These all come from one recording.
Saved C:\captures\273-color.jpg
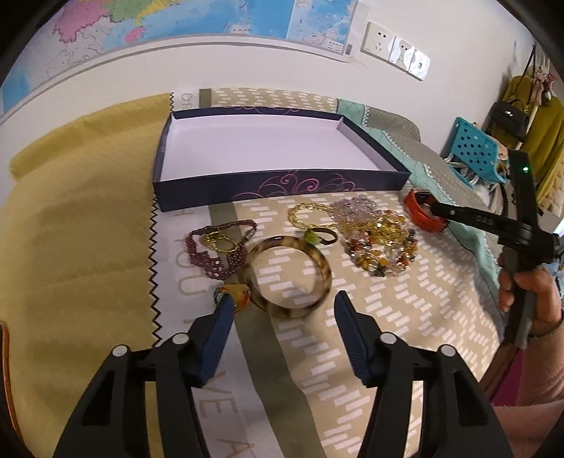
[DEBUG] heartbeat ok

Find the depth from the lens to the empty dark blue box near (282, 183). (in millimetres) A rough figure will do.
191
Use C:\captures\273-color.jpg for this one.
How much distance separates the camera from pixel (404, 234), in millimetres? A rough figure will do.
187
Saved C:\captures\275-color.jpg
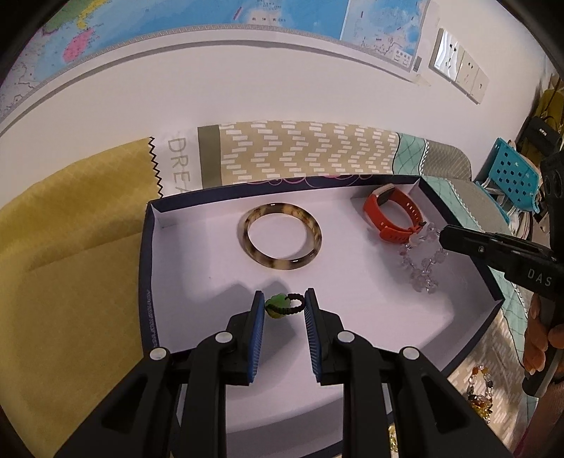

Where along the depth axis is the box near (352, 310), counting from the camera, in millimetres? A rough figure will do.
142
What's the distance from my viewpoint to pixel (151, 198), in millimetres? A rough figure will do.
200
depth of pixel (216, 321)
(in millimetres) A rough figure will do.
125
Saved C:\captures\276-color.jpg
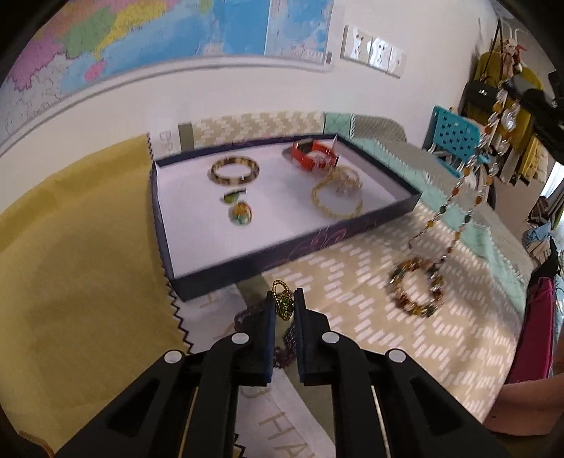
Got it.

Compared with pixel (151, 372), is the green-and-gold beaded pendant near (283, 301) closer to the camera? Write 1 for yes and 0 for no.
0
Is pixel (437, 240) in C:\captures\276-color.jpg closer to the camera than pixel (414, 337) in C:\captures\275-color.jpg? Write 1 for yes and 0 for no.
0
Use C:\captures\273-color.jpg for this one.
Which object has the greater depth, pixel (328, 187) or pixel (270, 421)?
pixel (328, 187)
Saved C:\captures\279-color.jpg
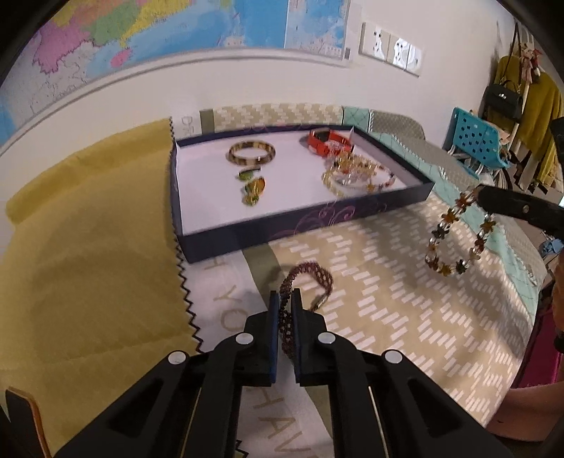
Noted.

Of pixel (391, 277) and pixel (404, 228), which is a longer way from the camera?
pixel (404, 228)
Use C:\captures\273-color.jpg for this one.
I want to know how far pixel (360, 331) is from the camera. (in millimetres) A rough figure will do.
79
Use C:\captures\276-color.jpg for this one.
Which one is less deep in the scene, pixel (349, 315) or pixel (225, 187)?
pixel (349, 315)
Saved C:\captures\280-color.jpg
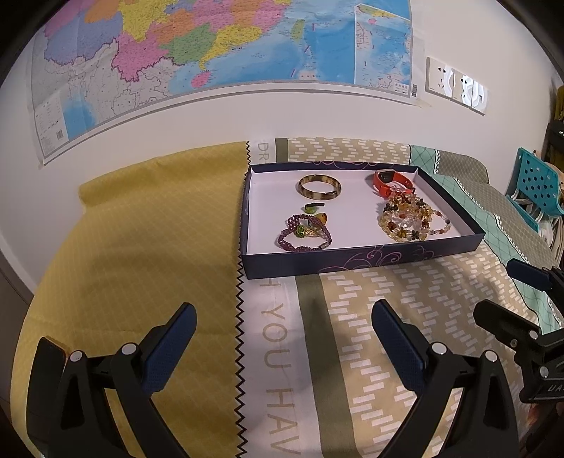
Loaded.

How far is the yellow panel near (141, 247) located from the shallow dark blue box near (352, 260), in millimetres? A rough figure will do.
241
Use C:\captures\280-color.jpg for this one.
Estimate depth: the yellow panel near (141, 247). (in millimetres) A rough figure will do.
227
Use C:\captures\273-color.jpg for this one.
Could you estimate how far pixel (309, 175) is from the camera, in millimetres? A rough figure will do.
192
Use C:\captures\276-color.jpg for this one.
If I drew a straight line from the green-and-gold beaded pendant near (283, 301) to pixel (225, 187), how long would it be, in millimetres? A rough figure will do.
156
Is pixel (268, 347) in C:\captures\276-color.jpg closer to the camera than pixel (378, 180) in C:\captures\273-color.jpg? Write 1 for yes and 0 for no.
1
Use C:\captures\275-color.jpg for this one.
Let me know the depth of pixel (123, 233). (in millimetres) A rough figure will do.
156
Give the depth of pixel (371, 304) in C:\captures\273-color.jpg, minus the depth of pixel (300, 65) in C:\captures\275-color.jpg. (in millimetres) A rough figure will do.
-28
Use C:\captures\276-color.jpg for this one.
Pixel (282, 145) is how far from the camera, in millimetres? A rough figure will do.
301
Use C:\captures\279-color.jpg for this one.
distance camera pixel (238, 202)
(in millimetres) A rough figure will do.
202
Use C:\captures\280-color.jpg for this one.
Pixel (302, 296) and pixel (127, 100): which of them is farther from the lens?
pixel (127, 100)
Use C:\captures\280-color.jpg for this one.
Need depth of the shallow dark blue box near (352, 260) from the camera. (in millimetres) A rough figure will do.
186
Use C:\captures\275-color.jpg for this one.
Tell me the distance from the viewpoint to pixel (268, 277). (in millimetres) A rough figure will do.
149
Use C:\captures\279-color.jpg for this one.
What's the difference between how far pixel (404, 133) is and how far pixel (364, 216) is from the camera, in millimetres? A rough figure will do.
285
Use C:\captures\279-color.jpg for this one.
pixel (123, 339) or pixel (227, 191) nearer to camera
pixel (123, 339)
